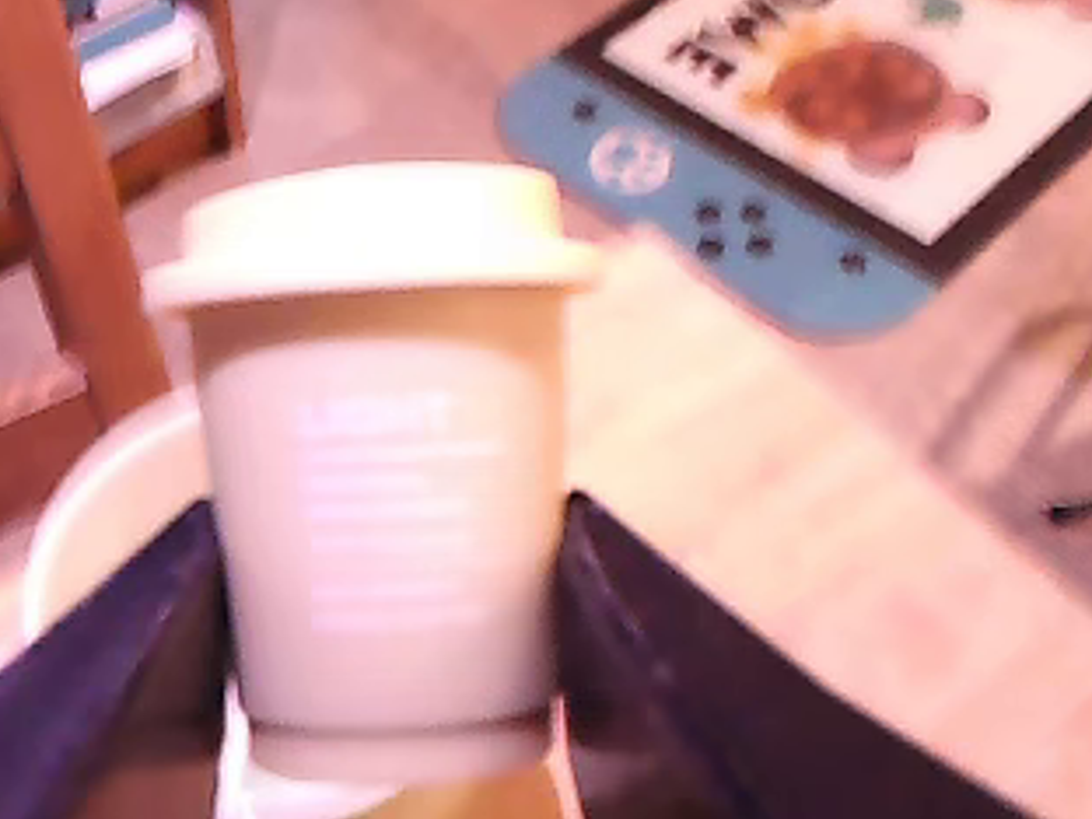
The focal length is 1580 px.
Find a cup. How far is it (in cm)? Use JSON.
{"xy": [369, 306], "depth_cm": 10.8}
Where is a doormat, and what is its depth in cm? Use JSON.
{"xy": [852, 85], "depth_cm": 155.3}
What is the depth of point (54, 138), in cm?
50.1
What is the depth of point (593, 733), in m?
0.108
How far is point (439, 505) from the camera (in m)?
0.110
